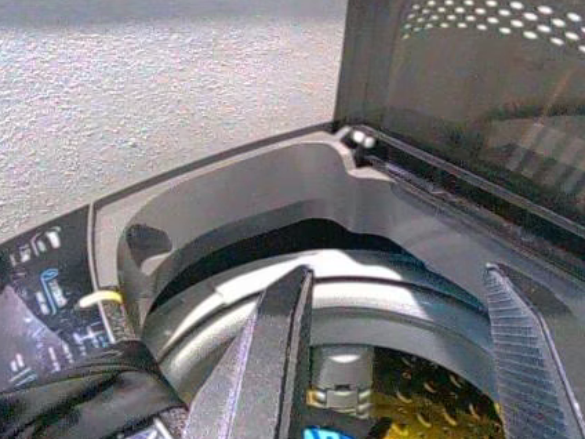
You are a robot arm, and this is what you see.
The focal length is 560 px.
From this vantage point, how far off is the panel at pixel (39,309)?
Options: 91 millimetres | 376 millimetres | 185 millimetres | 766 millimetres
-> 376 millimetres
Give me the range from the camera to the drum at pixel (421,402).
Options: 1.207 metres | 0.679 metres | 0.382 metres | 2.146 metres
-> 0.679 metres
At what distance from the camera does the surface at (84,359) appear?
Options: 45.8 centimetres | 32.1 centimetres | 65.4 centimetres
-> 32.1 centimetres
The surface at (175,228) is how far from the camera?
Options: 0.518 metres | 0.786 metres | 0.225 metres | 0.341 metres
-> 0.518 metres
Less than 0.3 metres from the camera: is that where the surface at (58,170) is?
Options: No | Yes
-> No
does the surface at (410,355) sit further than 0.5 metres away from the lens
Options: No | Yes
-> Yes
